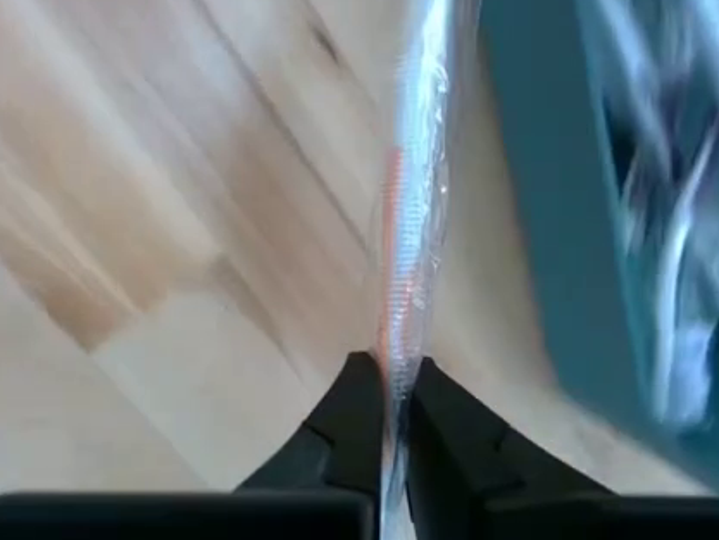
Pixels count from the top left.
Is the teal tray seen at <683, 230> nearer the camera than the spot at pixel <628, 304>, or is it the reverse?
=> The spot at pixel <628, 304>.
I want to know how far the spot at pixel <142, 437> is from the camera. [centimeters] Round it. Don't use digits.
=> Fifteen centimetres.
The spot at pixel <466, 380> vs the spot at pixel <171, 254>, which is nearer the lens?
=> The spot at pixel <171, 254>.
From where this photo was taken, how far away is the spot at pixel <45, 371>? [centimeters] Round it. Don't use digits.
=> Thirteen centimetres.
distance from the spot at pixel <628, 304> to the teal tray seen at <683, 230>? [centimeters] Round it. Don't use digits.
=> Five centimetres.
